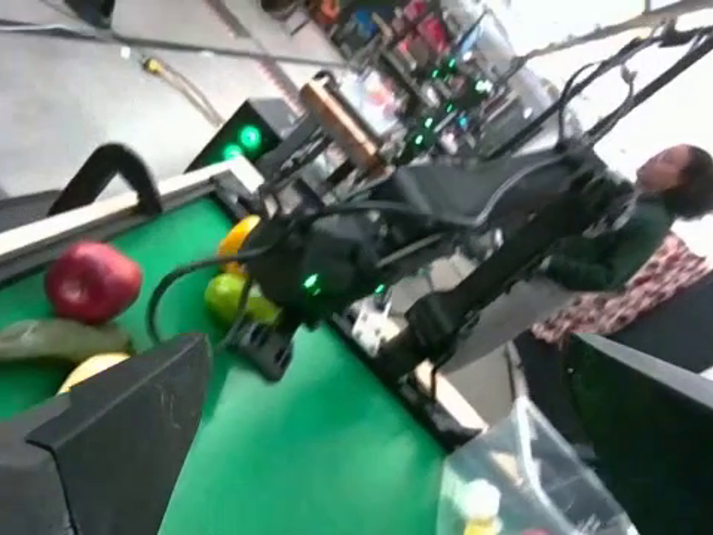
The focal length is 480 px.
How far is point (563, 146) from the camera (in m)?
0.463
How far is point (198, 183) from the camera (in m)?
0.644
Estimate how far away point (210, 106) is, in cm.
297.9
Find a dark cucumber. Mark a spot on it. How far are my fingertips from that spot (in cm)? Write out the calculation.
Where the fingertips would meet: pixel (392, 356), depth ≈ 11.0 cm
Dark cucumber: pixel (25, 345), depth ≈ 33.1 cm
Ahead = object depth - fingertip depth = 33.1 - 11.0 = 22.1 cm
Right of the fingertips ≈ -23.3 cm
Down from the fingertips ≈ 3.2 cm
Distance = sqrt(ahead^2 + right^2 + down^2) = sqrt(22.1^2 + (-23.3)^2 + 3.2^2) = 32.3 cm
